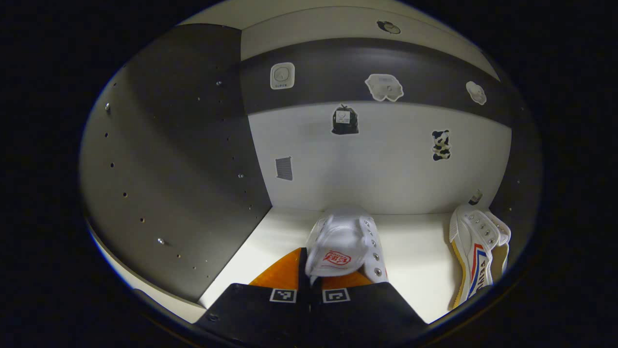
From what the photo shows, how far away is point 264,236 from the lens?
23.4cm

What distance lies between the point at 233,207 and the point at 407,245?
0.27 meters

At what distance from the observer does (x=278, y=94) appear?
0.18 metres

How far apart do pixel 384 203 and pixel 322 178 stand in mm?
115

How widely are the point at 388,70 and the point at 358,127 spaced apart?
0.10 m

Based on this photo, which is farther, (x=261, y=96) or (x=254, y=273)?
(x=261, y=96)

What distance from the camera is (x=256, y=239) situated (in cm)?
22.6

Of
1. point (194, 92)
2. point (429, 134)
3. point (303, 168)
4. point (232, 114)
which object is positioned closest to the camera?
point (194, 92)

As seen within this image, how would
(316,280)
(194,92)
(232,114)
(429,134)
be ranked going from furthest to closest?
(232,114) > (429,134) > (194,92) > (316,280)

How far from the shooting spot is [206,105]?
0.14m

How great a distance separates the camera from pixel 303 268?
9.7 cm

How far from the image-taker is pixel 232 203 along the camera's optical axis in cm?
20.1

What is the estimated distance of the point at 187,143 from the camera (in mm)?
127

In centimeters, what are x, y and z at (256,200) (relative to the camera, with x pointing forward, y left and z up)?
(25.9, 9.2, -5.3)

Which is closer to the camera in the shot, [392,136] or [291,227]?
[392,136]

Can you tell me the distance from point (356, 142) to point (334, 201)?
4.74 inches

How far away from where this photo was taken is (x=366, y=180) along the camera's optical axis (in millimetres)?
220

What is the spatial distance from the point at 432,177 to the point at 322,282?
0.22 m

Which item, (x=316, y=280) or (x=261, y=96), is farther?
(x=261, y=96)

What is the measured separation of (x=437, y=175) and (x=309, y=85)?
23.8cm

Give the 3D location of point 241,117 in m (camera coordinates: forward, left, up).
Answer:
(0.207, 0.102, 0.098)

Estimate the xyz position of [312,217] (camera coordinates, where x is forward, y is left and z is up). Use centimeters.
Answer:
(27.0, -0.7, -8.8)

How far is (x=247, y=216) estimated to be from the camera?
23.2 cm
